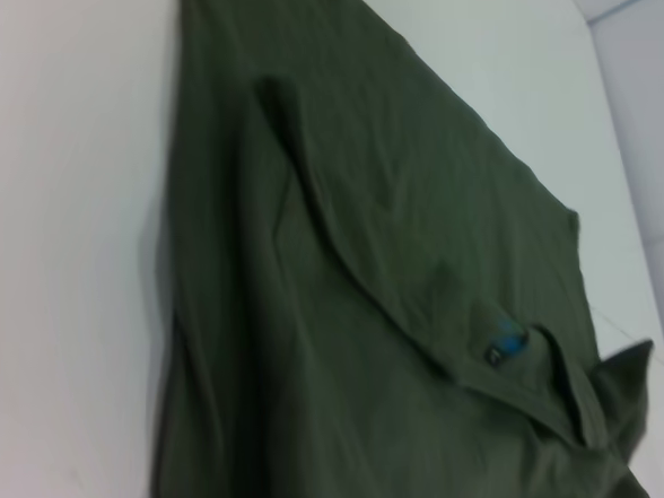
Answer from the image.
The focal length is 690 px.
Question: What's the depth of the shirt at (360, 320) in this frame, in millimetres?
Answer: 358

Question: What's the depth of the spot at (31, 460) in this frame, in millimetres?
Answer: 206

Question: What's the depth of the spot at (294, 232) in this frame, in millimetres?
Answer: 333

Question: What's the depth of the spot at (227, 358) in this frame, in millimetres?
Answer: 272

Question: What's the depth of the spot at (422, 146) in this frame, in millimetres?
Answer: 480

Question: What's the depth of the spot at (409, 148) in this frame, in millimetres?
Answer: 463

